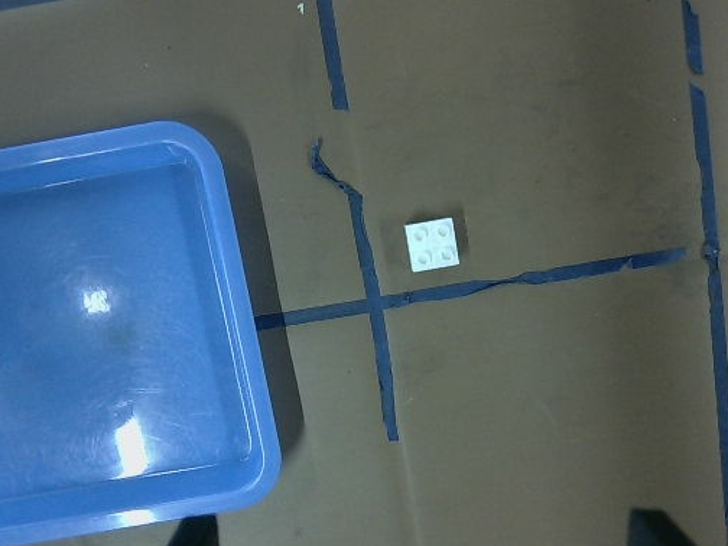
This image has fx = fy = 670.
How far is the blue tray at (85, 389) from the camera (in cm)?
45.4
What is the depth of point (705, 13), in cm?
44.6
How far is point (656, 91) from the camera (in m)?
0.454
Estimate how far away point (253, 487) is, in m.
0.457
